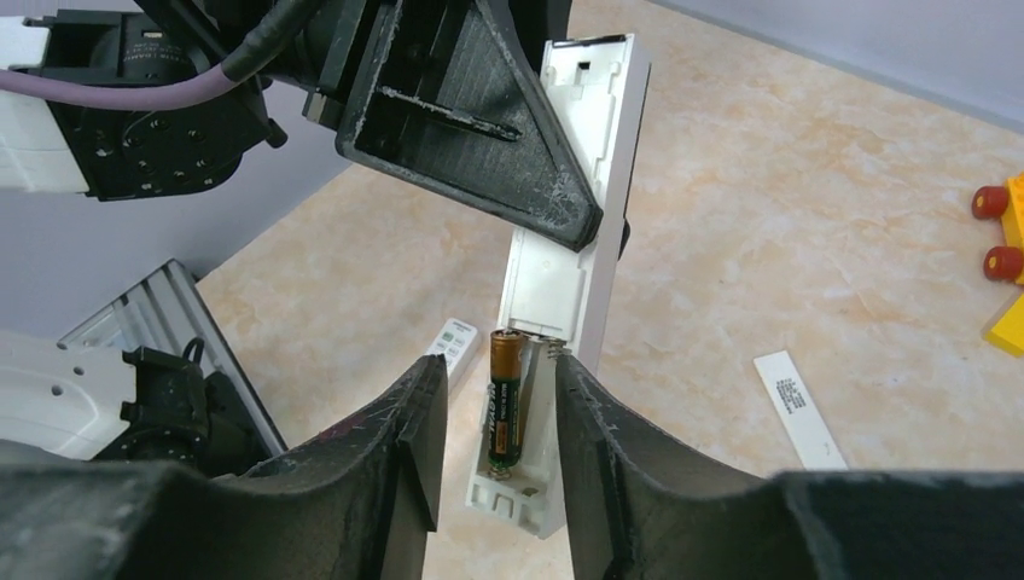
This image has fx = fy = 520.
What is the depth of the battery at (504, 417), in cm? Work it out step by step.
Actual size ≈ 4.5 cm
Edge pixels: (503, 476), (507, 330)
Apparent size = √((507 − 503)² + (476 − 330)²) = 146 px
Distance from the camera = focal length × actual size / apparent size = 520 × 4.5 / 146 = 16.0 cm
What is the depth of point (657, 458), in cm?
7.8
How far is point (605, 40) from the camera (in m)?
0.152
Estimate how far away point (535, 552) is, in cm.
39.8
